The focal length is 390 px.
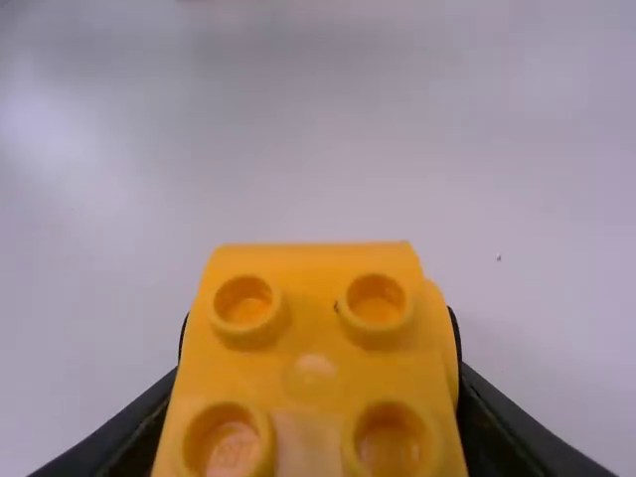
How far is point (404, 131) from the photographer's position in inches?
7.35

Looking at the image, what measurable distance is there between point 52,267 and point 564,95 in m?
0.248

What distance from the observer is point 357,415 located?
59 mm

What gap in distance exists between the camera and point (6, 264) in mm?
150

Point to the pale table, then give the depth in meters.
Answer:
(318, 149), 0.183 meters

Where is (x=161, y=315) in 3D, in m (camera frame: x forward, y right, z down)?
(0.130, -0.053, 0.024)

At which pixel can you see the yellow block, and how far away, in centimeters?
(313, 343), 6.7 centimeters

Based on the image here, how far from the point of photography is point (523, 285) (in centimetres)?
12.6

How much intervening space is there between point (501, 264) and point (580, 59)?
0.167 meters

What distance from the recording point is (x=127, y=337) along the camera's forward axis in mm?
125

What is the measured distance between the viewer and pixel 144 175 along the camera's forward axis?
0.181m

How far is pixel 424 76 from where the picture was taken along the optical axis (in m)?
0.221

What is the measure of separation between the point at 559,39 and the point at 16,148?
32.1 cm

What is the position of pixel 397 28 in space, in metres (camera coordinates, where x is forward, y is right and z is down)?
(0.268, 0.054, -0.149)

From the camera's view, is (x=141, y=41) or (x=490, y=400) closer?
(x=490, y=400)

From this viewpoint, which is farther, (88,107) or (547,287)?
(88,107)

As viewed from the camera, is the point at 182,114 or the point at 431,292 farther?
the point at 182,114

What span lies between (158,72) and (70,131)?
0.072m

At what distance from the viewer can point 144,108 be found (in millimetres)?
222
